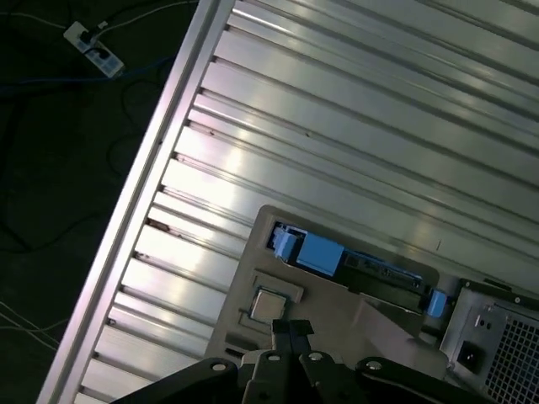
What does the small square silver chip @ (269, 306) measure across, in meters?

0.033m

How far apart are the small square silver chip @ (269, 306) and the disk @ (320, 252) in real space, point to point, in meters?

0.159m

Given the small square silver chip @ (269, 306) and the disk @ (320, 252), return the one farther from the camera.

the small square silver chip

